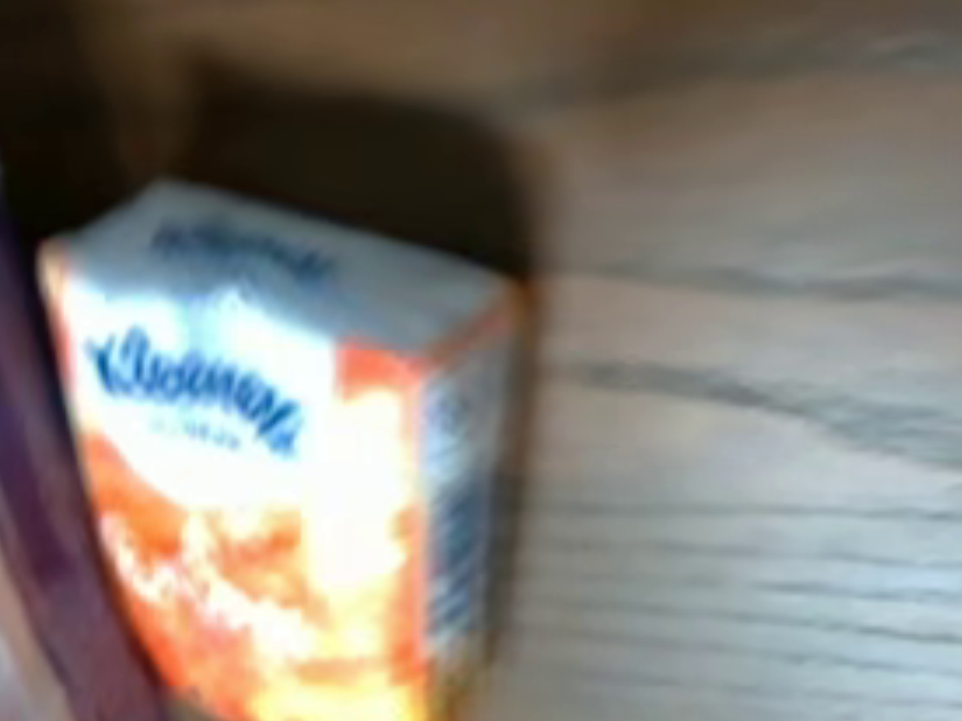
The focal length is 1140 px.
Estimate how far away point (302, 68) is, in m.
0.142
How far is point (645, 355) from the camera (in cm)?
14.3
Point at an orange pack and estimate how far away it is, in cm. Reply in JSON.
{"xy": [281, 344], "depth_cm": 12.9}
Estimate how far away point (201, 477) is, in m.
0.139
